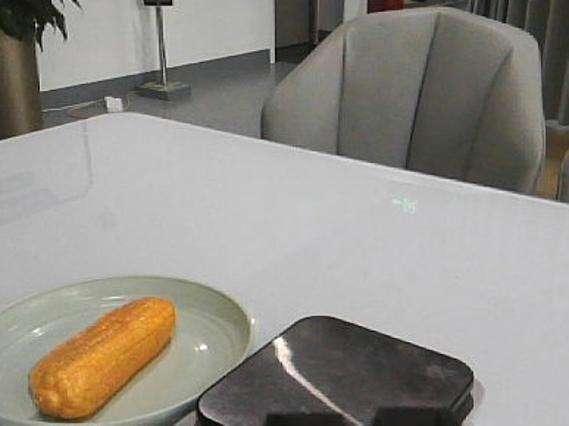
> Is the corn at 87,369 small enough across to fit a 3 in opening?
yes
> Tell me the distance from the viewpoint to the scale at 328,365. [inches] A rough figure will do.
I'd estimate 19 in.
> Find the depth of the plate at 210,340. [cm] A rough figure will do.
Roughly 55 cm.
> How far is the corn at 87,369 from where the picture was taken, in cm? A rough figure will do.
About 46 cm.
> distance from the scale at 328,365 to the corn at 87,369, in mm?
Estimated: 152 mm.
